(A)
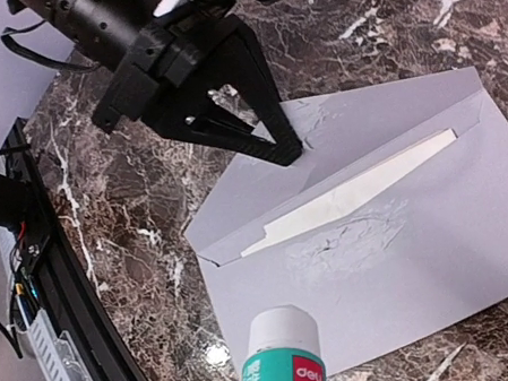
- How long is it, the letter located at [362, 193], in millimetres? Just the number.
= 156
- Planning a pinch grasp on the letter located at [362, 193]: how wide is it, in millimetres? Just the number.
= 19
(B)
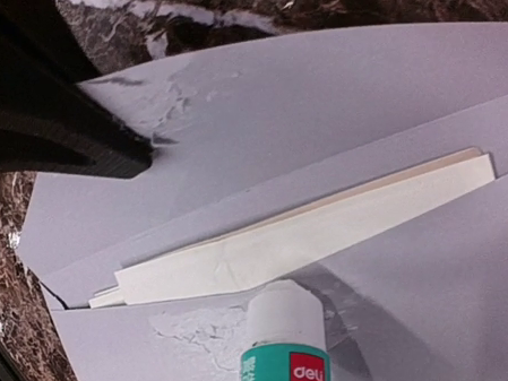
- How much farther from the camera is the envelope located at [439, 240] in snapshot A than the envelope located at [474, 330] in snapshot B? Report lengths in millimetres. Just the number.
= 106
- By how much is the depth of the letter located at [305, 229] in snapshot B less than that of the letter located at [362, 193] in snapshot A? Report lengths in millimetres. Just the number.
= 123
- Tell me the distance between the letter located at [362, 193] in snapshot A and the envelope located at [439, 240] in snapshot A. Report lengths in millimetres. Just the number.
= 54
